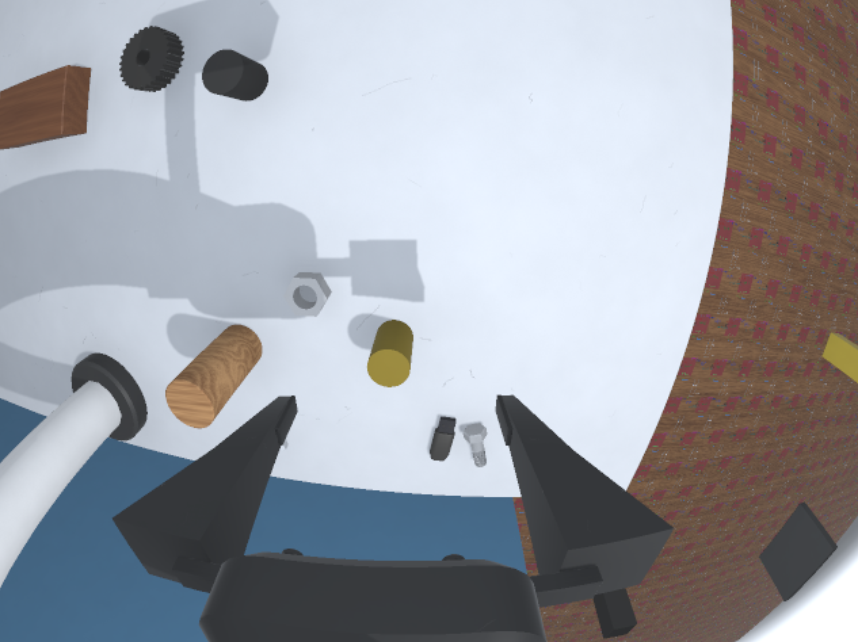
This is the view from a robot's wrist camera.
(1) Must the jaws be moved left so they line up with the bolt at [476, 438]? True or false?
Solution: False
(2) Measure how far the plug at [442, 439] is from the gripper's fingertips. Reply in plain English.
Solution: About 14.1 cm from the plug at [442, 439].
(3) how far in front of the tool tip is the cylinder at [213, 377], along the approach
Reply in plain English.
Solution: Approx. 4.4 cm.
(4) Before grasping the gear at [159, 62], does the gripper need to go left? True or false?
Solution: True
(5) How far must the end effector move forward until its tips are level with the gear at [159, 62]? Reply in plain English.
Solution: Estimated 8.7 cm.
